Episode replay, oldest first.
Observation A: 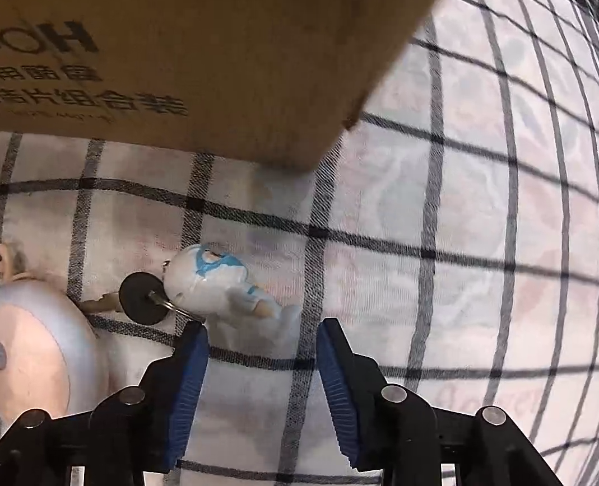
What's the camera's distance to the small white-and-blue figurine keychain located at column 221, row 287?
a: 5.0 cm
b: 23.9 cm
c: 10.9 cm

c: 10.9 cm

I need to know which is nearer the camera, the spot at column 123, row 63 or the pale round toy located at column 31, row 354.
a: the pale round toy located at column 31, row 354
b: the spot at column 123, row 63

b: the spot at column 123, row 63

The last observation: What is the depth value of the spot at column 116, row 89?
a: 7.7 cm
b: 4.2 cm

a: 7.7 cm

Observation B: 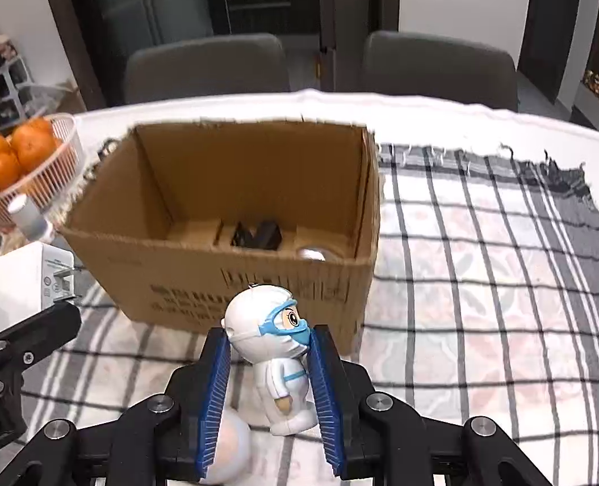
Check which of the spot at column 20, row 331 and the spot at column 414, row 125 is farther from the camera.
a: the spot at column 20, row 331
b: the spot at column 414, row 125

b: the spot at column 414, row 125

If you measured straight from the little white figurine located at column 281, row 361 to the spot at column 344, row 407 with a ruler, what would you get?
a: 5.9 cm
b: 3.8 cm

b: 3.8 cm

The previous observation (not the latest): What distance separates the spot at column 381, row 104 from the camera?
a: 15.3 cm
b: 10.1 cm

a: 15.3 cm

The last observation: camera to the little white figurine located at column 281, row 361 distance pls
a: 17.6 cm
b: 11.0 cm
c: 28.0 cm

b: 11.0 cm

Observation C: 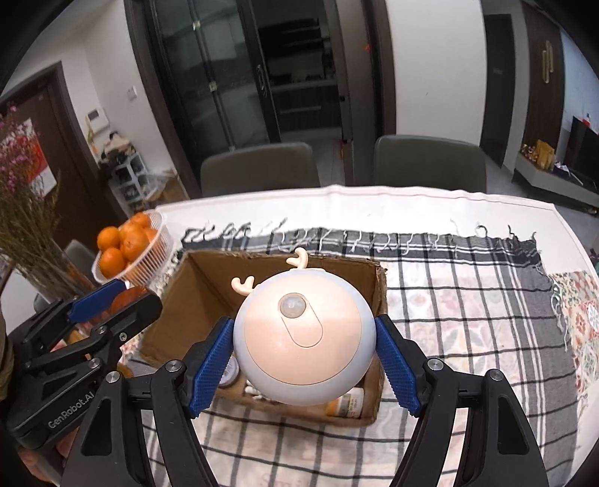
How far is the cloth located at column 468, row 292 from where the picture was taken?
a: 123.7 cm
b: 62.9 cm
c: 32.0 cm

c: 32.0 cm

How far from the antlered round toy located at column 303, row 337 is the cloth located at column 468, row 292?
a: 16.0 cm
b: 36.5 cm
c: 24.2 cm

b: 36.5 cm

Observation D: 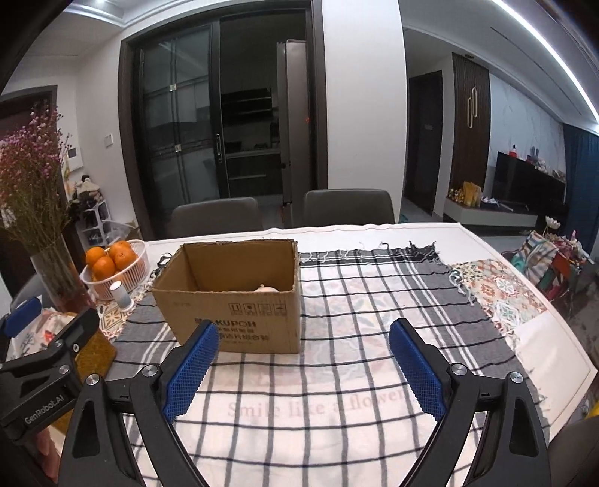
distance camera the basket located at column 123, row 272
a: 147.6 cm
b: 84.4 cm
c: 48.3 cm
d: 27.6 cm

c: 48.3 cm

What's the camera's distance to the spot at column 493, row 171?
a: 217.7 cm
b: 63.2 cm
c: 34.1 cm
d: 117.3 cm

a: 217.7 cm

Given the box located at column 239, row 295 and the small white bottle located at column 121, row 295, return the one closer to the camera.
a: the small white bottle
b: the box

b: the box

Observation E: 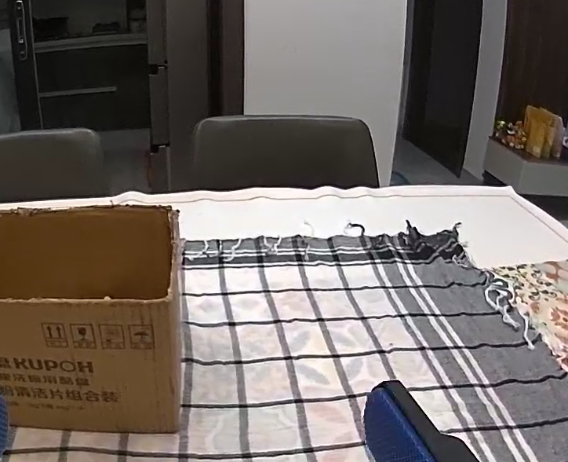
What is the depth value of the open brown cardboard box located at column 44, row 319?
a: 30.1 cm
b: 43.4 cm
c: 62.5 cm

a: 30.1 cm

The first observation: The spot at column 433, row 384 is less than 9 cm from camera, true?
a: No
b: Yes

a: No

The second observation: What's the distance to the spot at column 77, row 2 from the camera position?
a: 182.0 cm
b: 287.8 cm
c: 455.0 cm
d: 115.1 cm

d: 115.1 cm

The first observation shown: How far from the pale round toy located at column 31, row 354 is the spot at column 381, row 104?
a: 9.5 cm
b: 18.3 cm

b: 18.3 cm

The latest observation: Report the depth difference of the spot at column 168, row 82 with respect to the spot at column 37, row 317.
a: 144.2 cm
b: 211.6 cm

a: 144.2 cm

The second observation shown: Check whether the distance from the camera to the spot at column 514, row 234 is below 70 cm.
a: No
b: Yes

b: Yes

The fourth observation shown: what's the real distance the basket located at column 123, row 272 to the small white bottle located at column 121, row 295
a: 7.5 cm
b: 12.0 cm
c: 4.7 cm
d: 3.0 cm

a: 7.5 cm

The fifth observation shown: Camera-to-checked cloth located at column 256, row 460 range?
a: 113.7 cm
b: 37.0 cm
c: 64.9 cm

b: 37.0 cm

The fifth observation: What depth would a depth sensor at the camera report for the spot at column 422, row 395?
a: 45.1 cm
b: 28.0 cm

a: 45.1 cm

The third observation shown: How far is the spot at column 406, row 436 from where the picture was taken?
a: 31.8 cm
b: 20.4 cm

b: 20.4 cm

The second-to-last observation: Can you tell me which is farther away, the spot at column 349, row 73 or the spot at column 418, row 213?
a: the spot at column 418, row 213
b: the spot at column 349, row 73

a: the spot at column 418, row 213

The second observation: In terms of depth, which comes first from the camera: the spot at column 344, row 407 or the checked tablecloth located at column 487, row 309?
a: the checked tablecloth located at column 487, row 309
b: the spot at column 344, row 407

b: the spot at column 344, row 407

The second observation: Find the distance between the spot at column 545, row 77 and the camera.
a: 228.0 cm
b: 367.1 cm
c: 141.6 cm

a: 228.0 cm

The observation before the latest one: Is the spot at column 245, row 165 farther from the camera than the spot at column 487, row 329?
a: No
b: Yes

b: Yes

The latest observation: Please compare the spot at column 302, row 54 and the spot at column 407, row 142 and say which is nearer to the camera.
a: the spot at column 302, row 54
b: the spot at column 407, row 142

a: the spot at column 302, row 54

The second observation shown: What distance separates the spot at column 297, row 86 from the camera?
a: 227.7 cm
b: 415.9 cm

a: 227.7 cm

